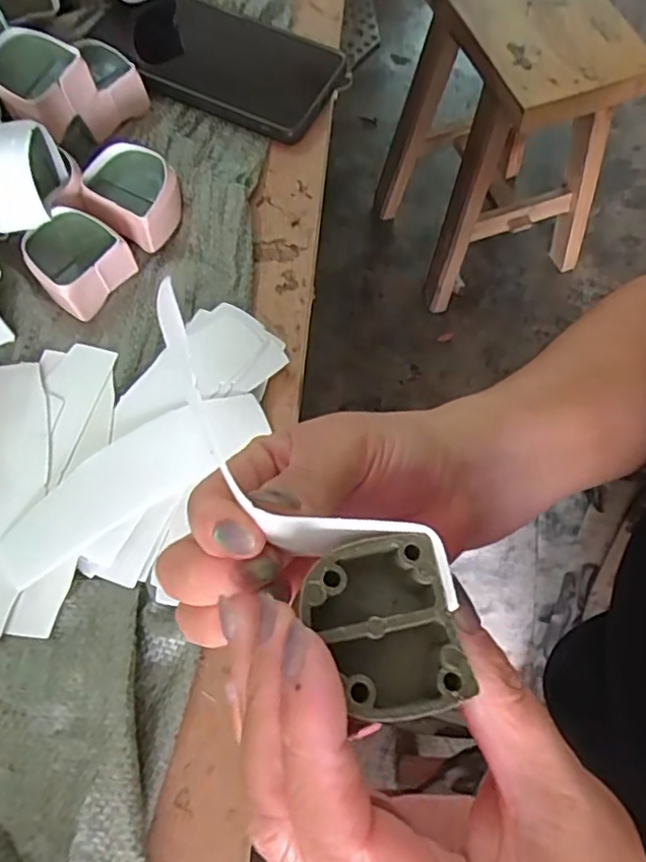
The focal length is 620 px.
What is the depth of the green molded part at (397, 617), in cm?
16.1
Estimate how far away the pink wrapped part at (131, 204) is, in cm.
34.6
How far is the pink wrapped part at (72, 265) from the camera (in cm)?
33.1
